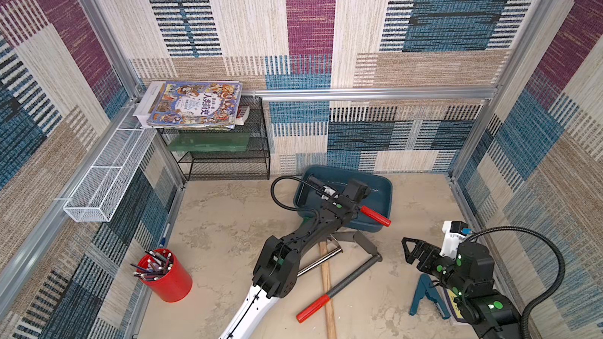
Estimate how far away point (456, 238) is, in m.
0.680
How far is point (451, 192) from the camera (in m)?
1.185
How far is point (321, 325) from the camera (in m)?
0.847
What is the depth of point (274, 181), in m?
0.895
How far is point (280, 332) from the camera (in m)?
0.847
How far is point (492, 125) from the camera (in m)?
1.027
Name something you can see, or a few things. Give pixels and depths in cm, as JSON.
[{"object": "black wire shelf rack", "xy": [248, 164], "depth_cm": 121.6}, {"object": "green board on shelf", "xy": [184, 141], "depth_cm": 101.2}]
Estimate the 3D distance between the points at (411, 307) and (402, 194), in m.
0.491
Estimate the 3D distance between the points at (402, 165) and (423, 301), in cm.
59.6
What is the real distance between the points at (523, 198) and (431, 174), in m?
0.419
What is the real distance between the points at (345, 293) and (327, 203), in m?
0.306
